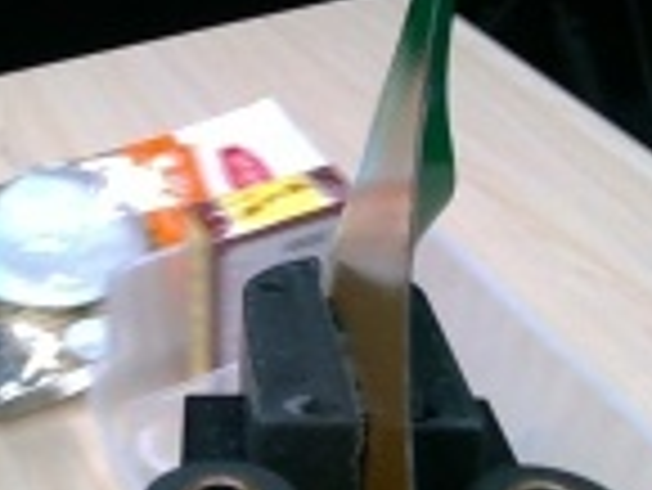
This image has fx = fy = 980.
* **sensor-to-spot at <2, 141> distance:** 0.580 meters.
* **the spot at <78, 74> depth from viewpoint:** 0.644 meters.
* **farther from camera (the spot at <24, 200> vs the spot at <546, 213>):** The spot at <546, 213>.
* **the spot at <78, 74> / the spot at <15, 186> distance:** 0.182 meters.
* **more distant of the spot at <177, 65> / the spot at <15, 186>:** The spot at <177, 65>.
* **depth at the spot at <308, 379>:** 0.081 meters.
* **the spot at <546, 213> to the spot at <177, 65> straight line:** 0.266 meters.
